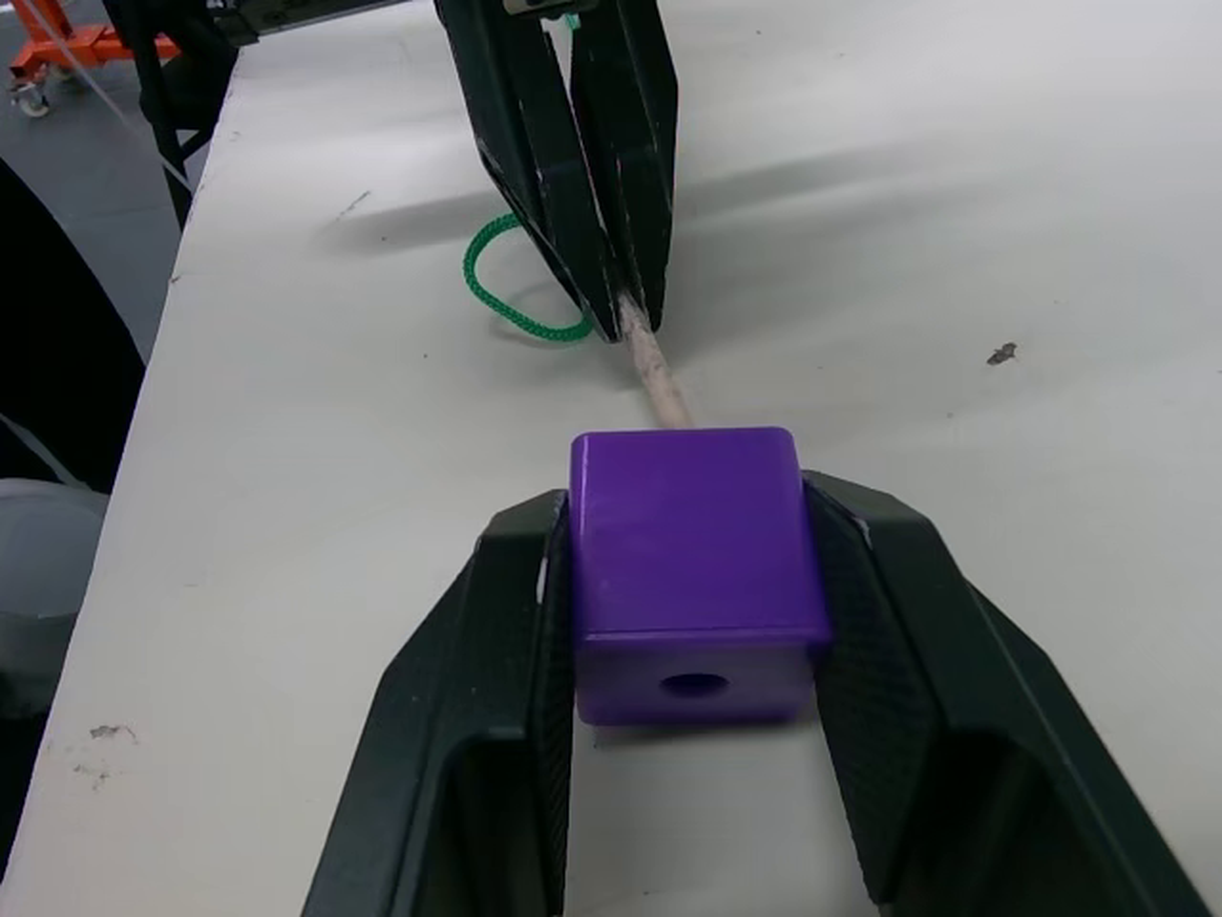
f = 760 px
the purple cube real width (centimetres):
2.7
